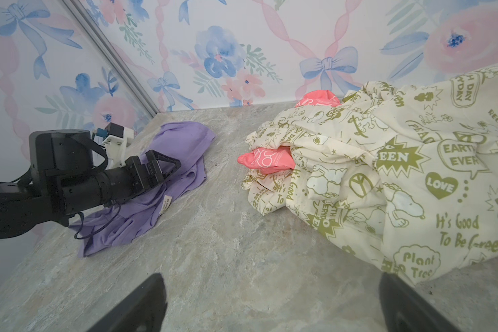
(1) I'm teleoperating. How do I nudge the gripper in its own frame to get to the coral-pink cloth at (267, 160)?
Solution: 8 millimetres to the left, 94 millimetres down and 286 millimetres forward
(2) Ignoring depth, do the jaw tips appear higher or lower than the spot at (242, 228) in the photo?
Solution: lower
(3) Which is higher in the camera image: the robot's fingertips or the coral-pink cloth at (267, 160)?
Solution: the coral-pink cloth at (267, 160)
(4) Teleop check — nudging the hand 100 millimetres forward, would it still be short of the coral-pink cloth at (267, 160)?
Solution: yes
